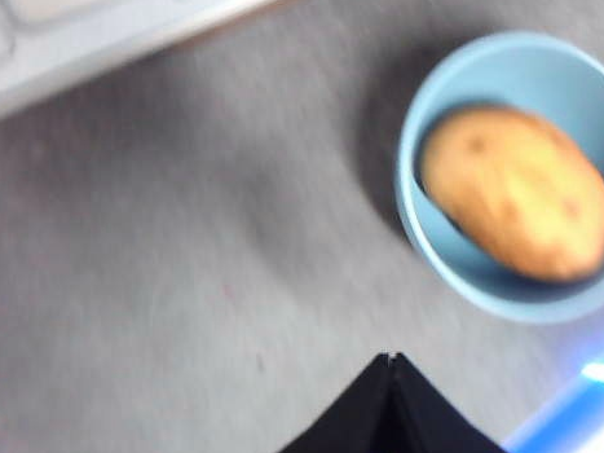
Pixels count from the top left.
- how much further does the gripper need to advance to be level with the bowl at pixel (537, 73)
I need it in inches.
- 6.9 in from the fingertips.
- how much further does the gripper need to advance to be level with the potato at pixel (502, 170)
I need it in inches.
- 5.6 in from the fingertips.
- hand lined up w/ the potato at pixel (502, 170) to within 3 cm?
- no
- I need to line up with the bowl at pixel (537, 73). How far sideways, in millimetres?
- Estimate: 66 mm right.
